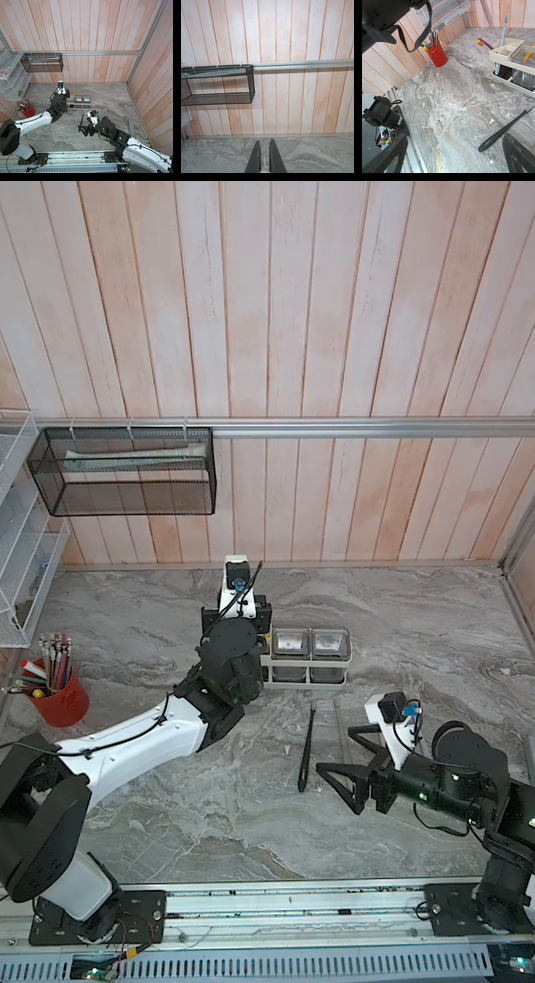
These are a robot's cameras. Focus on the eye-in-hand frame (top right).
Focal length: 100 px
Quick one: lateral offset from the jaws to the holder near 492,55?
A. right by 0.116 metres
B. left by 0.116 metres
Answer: A. right by 0.116 metres
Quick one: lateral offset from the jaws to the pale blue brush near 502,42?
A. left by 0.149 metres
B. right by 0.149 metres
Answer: B. right by 0.149 metres
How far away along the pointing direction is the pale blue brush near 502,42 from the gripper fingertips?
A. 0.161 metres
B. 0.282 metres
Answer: B. 0.282 metres
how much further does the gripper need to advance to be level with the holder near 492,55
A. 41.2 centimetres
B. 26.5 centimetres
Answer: B. 26.5 centimetres
